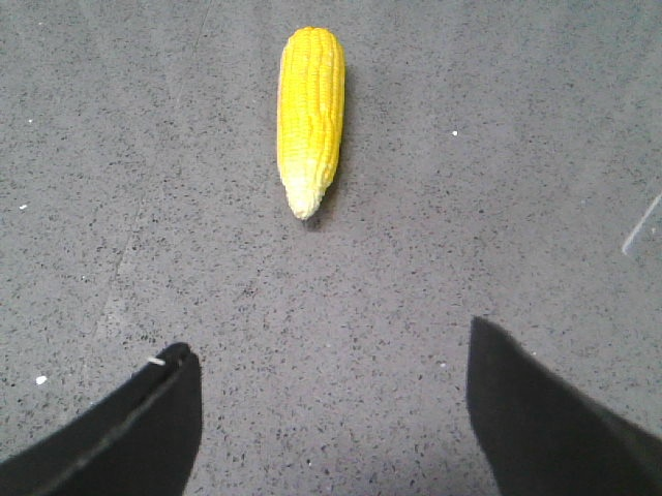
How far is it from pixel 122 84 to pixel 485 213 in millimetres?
316

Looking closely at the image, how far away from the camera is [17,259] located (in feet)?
1.07

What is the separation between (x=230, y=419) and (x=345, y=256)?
121 mm

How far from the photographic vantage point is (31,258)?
326 mm

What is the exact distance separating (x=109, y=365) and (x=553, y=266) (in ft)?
0.90

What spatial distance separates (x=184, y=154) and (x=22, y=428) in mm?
207

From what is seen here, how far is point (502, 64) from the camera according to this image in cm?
45.9

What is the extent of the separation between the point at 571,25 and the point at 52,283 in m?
0.50

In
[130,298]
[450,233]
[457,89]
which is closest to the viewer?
[130,298]

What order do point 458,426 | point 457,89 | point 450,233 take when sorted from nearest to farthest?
point 458,426 → point 450,233 → point 457,89

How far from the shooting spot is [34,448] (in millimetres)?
74

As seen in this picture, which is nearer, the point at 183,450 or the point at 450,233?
the point at 183,450

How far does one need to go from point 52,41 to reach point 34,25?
1.49 inches

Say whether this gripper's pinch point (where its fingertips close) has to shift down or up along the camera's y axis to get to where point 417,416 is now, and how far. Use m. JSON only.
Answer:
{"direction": "down", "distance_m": 0.063}

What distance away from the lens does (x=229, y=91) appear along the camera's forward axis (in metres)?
0.43

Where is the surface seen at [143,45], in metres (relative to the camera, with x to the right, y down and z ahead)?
(-0.169, -0.174, 0.471)

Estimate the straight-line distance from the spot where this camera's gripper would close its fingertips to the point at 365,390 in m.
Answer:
0.17

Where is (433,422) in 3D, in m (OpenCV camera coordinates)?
(0.055, 0.097, 0.267)

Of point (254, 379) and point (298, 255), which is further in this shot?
point (298, 255)

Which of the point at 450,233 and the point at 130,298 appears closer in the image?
the point at 130,298

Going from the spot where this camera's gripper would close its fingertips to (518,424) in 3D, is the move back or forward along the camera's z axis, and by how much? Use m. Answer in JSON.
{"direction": "back", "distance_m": 0.025}

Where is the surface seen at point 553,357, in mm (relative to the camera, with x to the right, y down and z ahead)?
(127, 68, 289)

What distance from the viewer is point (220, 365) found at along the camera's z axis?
28.5cm

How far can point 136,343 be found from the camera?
0.959 feet

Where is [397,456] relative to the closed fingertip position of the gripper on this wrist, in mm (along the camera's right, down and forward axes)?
(32, 79, 140)

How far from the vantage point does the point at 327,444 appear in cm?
26.0

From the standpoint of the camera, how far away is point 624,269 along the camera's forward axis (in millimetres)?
326
